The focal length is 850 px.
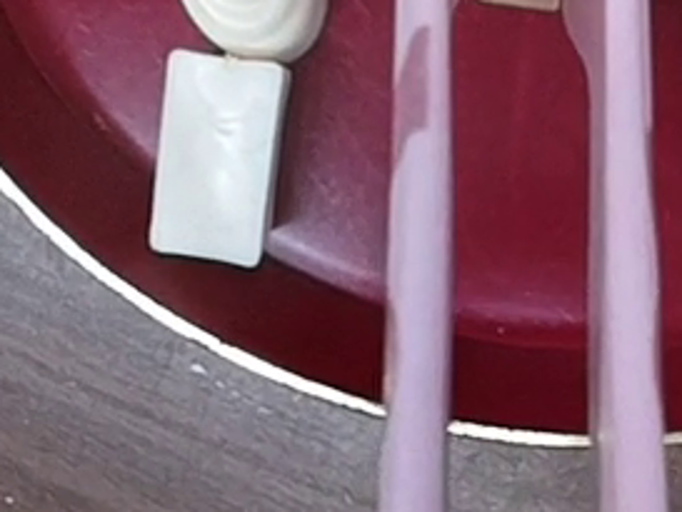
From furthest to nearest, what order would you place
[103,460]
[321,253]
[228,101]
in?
[103,460] → [321,253] → [228,101]

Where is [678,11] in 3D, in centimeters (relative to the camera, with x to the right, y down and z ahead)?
(6.2, -4.7, 14.6)

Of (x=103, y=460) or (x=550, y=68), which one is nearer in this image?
(x=550, y=68)

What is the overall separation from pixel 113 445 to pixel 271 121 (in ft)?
0.29

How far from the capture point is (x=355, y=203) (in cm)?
16.3

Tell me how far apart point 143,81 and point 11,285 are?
5.7cm

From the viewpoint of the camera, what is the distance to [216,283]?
6.13 inches

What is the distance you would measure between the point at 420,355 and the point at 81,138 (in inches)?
4.27

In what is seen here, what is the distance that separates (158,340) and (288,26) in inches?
2.89

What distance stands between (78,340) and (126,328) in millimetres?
13

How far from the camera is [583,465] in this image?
17.3cm

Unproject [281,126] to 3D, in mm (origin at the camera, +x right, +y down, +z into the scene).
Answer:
(-12, -25, 161)

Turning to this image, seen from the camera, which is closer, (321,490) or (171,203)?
(171,203)

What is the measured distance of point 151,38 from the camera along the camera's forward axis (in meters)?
0.16

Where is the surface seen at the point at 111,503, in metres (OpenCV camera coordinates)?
(-0.056, 0.057, 0.192)

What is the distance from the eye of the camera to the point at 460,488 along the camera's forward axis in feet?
0.59

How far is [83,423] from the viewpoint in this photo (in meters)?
0.19

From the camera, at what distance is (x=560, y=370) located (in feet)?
0.52

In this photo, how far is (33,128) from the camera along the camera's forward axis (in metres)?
0.16

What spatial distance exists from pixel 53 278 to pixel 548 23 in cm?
11.6

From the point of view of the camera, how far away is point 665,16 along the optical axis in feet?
0.48

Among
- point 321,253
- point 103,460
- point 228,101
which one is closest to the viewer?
point 228,101
